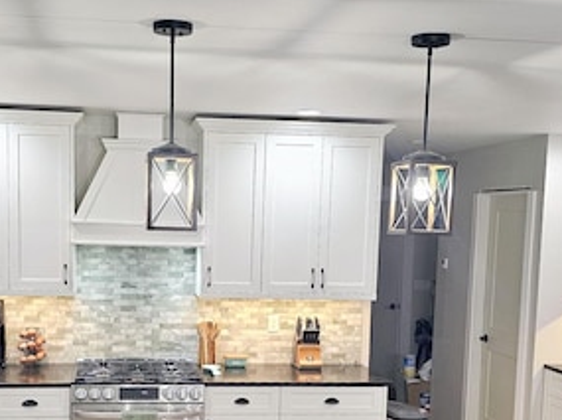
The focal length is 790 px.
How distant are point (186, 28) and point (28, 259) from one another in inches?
95.1

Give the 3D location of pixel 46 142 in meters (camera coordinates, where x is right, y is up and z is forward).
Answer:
(-1.39, 0.39, 4.62)

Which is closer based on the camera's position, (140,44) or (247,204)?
(140,44)

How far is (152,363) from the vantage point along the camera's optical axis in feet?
16.0

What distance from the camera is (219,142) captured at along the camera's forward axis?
191 inches

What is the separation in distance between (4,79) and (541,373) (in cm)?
391

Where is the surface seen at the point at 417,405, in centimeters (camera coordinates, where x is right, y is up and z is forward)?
(124, -180, 718)

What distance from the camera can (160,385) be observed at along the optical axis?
4.48 meters

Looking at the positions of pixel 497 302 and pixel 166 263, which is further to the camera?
pixel 497 302

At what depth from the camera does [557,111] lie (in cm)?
447

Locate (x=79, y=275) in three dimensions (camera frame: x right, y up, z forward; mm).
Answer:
(-1289, -416, 4922)

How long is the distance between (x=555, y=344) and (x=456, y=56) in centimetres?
299

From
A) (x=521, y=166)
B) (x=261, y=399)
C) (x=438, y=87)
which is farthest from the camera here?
(x=521, y=166)

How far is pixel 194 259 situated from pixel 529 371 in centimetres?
242

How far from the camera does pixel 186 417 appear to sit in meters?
4.51

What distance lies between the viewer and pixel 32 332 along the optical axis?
15.8 ft

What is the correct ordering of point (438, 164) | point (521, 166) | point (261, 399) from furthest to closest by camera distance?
point (521, 166) → point (261, 399) → point (438, 164)

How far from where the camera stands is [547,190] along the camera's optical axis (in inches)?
215

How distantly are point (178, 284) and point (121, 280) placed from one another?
0.37 m

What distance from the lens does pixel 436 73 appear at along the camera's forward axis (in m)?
3.47

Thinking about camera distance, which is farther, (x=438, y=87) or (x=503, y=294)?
(x=503, y=294)

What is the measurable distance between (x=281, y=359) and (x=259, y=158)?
1358 mm

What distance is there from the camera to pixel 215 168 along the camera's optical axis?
4.84 meters
